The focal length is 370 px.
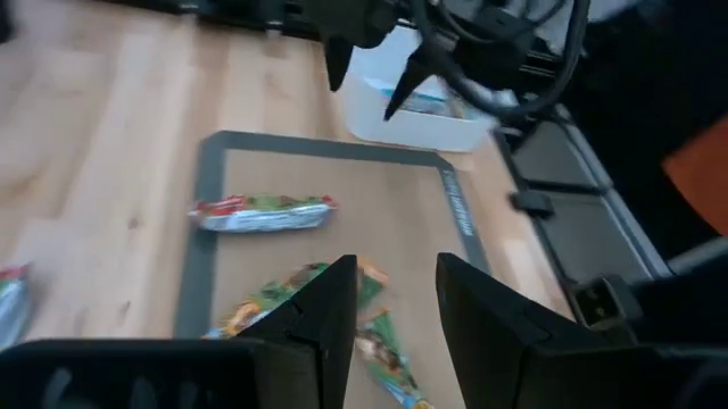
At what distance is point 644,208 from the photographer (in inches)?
76.06

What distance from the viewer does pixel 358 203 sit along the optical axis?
39.1 centimetres

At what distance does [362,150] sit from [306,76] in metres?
0.142

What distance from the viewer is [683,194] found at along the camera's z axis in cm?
174.7

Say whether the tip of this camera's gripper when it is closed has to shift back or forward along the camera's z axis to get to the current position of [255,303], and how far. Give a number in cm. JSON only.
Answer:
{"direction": "forward", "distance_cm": 16.7}

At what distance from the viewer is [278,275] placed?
320mm

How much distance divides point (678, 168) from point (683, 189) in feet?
0.340

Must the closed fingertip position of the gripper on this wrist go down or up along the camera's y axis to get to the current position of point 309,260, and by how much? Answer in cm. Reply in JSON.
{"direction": "down", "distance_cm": 2.8}

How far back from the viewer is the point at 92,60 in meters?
0.401

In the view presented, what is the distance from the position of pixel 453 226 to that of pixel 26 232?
0.382 metres

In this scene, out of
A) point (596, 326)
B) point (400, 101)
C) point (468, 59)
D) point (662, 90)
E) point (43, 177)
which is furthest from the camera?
point (662, 90)

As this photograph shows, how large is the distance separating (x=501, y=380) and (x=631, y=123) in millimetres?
2475

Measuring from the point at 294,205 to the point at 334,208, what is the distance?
50mm

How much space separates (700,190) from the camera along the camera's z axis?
5.503ft

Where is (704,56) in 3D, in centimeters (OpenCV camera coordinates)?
(155.3, -70.1, 167.7)

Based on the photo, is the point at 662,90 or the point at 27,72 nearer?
the point at 27,72

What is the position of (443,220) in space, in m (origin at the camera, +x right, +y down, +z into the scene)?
(0.085, 0.014, 0.412)

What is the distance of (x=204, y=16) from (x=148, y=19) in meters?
0.068

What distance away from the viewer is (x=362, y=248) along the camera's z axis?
14.22 inches

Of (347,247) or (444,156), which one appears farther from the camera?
(444,156)

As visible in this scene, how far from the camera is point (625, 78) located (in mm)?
2065

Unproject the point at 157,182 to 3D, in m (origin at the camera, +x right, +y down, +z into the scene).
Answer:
(-0.193, -0.024, 0.338)

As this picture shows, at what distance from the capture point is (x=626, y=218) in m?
1.974

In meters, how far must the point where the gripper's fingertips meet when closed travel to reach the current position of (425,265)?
0.269

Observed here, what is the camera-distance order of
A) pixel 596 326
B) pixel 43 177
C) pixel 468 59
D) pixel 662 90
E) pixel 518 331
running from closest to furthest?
pixel 518 331
pixel 468 59
pixel 43 177
pixel 596 326
pixel 662 90

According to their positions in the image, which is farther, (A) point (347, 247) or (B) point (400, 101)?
(A) point (347, 247)

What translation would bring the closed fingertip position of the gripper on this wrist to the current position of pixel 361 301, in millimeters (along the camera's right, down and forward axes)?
(-15, 60, 204)
